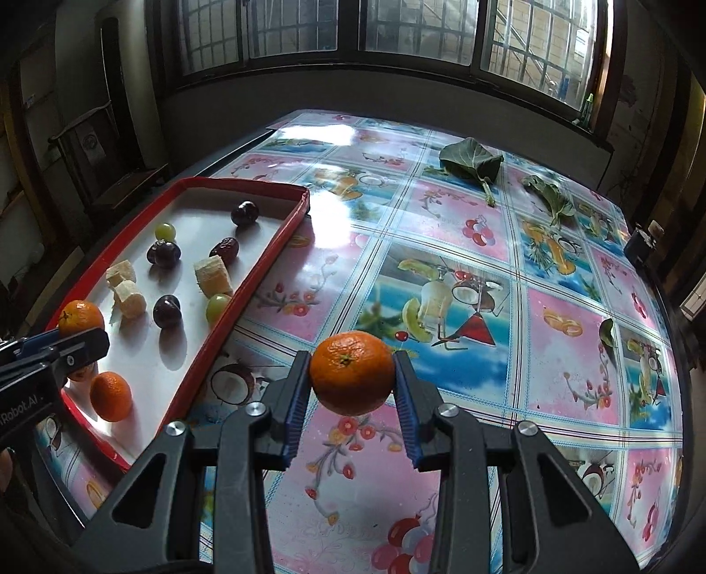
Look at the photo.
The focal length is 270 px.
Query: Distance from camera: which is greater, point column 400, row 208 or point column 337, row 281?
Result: That's point column 400, row 208.
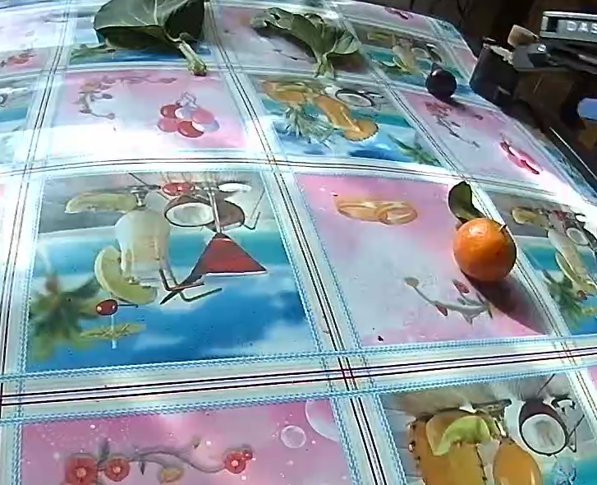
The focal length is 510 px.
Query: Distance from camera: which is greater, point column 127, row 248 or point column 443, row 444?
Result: That's point column 127, row 248.
